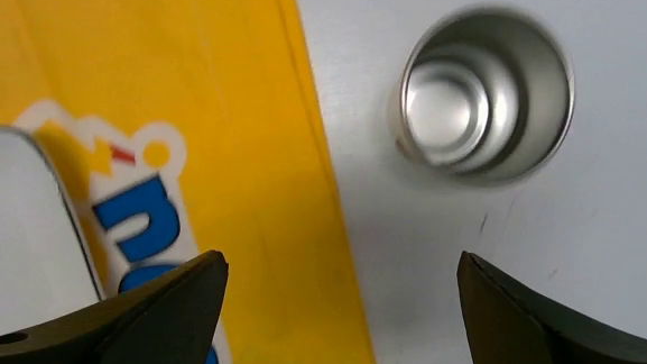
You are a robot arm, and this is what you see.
What's the approach distance from the fingertips to the metal cup located at column 482, row 109? No need to be exact.
~0.14 m
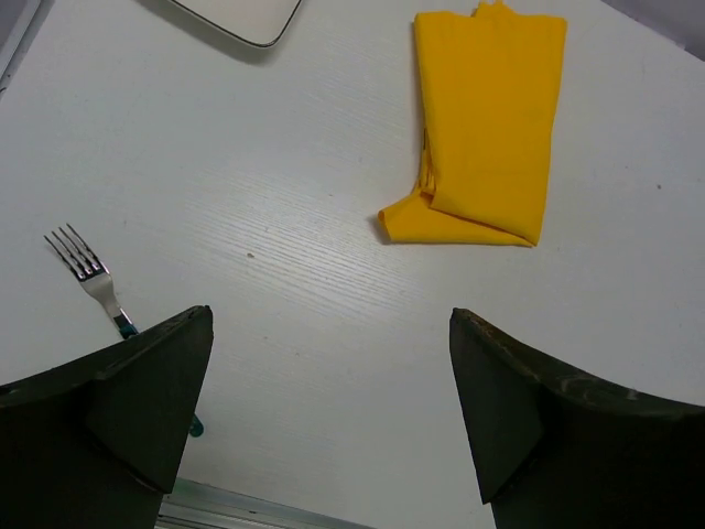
What's the approach distance from the fingertips to the white plate located at column 258, row 22? No need to be exact.
~0.38 m
